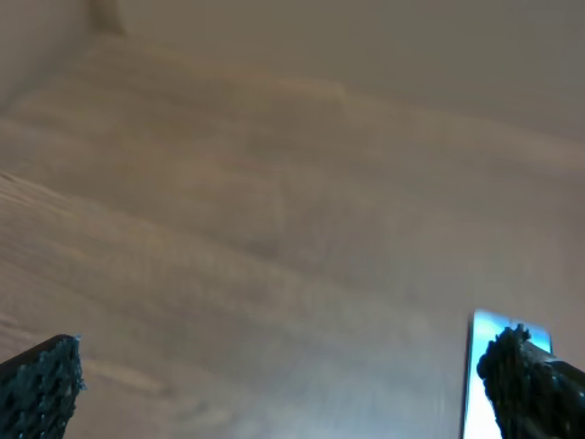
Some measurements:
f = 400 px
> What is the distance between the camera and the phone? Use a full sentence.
In camera coordinates, the phone has a depth of 408 mm.
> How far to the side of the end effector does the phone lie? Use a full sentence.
With respect to the gripper tips, the lateral displacement of the phone is 224 mm to the right.
